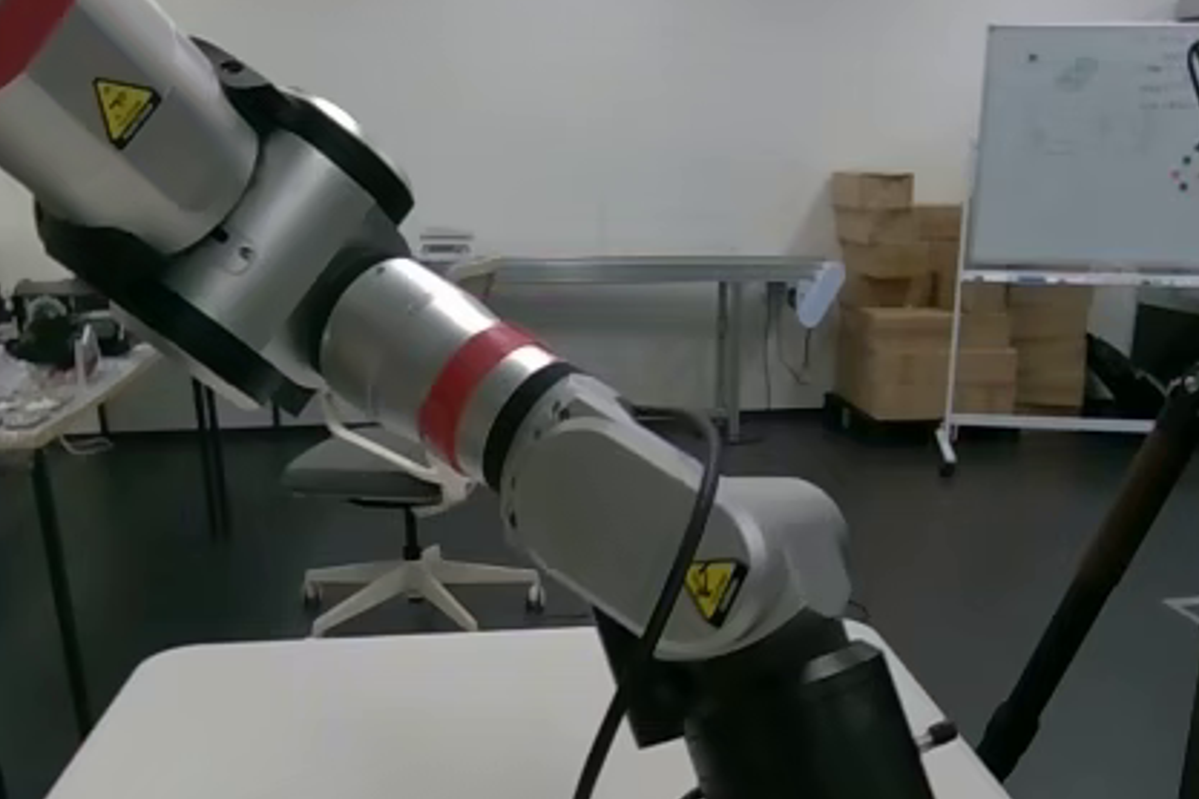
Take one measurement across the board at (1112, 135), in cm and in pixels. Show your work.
True size ~ 83.3 cm
Edges: (1112, 27), (1112, 268)
Size in pixels = 268 - 27 = 241 px
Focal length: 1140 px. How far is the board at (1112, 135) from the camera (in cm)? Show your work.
Depth = focal length * true size / size in pixels = 1140 * 83.3 / 241 = 394.0 cm
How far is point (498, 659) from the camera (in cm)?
110.4
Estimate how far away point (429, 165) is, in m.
4.439
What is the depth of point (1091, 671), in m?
2.834
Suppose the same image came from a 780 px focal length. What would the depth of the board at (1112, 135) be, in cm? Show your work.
Depth = focal length * true size / size in pixels = 780 * 83.3 / 241 = 269.6 cm
